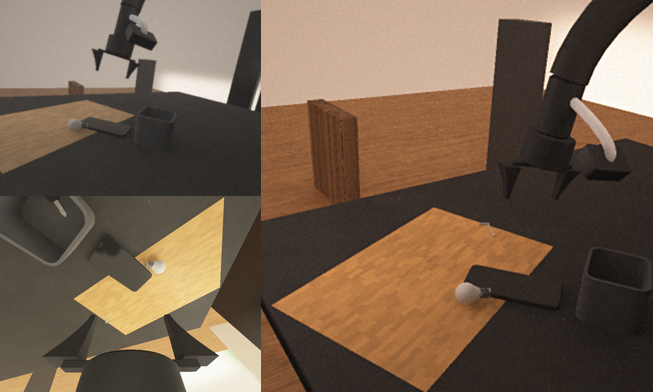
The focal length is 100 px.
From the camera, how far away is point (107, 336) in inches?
17.41

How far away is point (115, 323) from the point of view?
1.291 feet

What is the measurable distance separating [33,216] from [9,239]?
78 mm

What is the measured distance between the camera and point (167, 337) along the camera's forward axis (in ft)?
7.42

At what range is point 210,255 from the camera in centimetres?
28.4

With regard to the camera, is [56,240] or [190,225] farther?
[190,225]

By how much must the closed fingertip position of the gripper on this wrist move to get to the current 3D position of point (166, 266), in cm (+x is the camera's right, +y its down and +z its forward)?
(10.2, -10.7, 15.0)

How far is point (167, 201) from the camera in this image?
0.635 ft

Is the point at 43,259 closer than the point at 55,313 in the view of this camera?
Yes

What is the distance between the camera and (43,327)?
1.112 ft

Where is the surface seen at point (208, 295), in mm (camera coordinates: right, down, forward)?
(311, 6, 394)

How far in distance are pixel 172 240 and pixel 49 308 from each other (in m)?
0.39

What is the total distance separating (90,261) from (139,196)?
0.16 m

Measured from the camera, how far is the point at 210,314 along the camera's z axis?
77.70 inches

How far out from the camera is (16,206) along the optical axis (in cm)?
15.2

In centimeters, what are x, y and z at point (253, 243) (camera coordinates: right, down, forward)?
(47.3, -19.2, 38.2)

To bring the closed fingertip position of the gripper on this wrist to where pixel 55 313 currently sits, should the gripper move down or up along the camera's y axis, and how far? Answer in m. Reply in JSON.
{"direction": "down", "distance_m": 0.033}

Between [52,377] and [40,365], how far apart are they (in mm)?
1887

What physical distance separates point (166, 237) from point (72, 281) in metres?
0.26

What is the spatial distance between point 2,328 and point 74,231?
38.5cm

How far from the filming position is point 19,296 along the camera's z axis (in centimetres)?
25.7

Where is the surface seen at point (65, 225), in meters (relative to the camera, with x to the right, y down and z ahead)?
(-0.122, -0.129, 0.186)

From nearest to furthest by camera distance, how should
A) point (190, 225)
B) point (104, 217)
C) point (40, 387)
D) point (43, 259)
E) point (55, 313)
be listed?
point (43, 259) → point (104, 217) → point (190, 225) → point (55, 313) → point (40, 387)

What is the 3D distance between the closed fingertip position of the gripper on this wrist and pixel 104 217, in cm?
19.4

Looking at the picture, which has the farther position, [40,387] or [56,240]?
[40,387]

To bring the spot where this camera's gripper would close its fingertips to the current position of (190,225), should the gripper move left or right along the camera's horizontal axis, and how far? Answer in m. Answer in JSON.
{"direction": "right", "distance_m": 0.139}

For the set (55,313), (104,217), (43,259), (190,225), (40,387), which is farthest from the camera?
(40,387)
